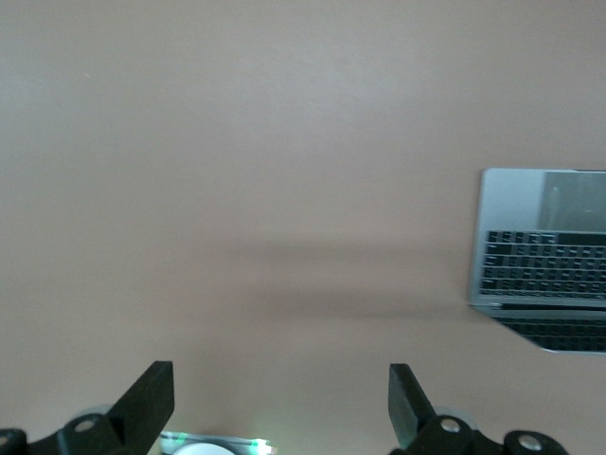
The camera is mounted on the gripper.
<question>Can you tell how far the point at (353, 174) is from the camera? Tell me briefly.</question>
<answer>That's 21.2 inches.</answer>
<question>How long would a straight line from the point at (423, 17) to the point at (521, 268) be? Tell me briefly.</question>
<answer>roughly 15.2 inches</answer>
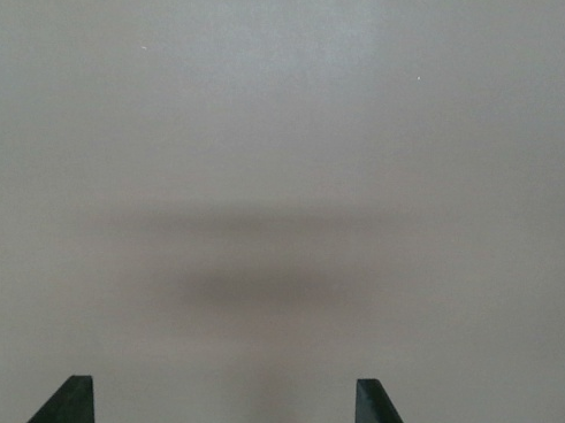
<question>Can you tell how far the point at (410, 66) is from the camera? Tell me briefly.</question>
<answer>That's 21.3 inches.</answer>
<question>How long would a straight line from the point at (157, 98) to the point at (154, 370) be? Tell me briefly.</question>
<answer>roughly 14.8 inches</answer>
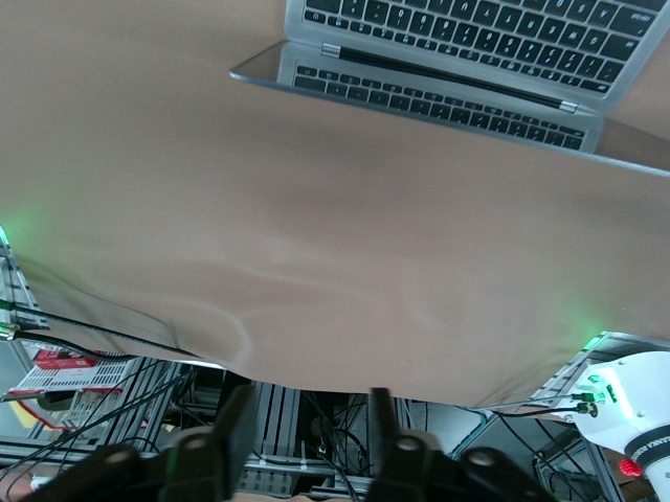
<question>Can you tell how far the point at (251, 113) is from the camera? Tell me briefly.</question>
<answer>That's 15.3 inches.</answer>
<question>How long would a straight line from the point at (321, 103) to the point at (3, 324) be? Tell me briefly.</question>
<answer>roughly 22.9 inches</answer>
